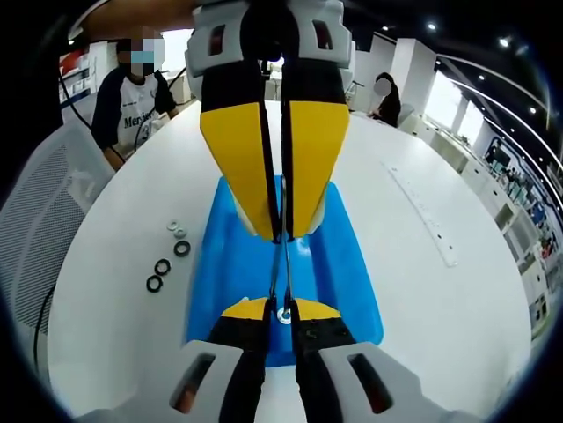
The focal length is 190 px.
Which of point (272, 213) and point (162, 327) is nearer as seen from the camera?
point (272, 213)

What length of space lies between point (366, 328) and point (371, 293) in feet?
0.09

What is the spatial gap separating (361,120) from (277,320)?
803 millimetres

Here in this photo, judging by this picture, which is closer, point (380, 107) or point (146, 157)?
point (146, 157)

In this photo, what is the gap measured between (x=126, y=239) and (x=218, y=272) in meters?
0.14

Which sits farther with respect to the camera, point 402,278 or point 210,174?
point 210,174

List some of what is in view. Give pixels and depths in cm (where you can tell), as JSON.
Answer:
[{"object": "table", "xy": [439, 335]}, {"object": "tweezers", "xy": [288, 261]}, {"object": "container", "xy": [347, 281], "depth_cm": 14.1}]

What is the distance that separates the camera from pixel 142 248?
16.0 cm

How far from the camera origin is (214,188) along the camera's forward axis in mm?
244

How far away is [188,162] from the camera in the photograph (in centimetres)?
28.2

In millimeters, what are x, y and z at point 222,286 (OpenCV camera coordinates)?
(-54, 63, 149)

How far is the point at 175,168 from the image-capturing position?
266mm

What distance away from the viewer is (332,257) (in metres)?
0.17

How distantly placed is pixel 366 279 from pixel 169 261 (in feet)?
0.59

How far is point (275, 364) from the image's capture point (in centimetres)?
7.7

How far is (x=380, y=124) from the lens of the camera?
716 mm

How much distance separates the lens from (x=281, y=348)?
120 millimetres

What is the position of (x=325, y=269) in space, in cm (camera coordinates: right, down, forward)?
(4.2, 5.4, 17.7)
